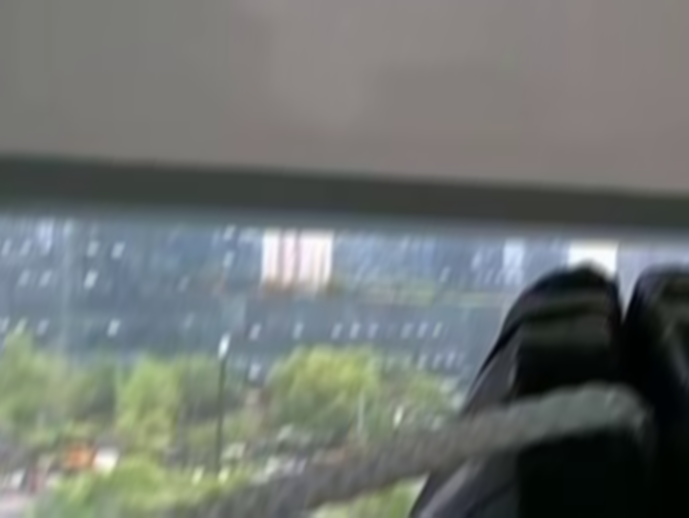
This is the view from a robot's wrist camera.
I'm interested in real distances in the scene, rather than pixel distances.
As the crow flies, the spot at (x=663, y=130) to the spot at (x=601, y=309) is 28.2 inches.
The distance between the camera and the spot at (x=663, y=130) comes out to 29.9 inches.
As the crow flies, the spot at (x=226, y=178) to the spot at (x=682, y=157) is 12.9 inches.
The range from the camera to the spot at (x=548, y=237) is 31.6 inches.
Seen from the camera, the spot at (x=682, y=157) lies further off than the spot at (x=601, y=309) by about 26.6 inches.
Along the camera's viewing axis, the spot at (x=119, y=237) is 32.1 inches out.
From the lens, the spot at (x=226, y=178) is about 29.1 inches away.
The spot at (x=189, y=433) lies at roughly 32.3 inches from the camera.
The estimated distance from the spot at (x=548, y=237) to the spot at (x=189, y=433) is 12.0 inches.
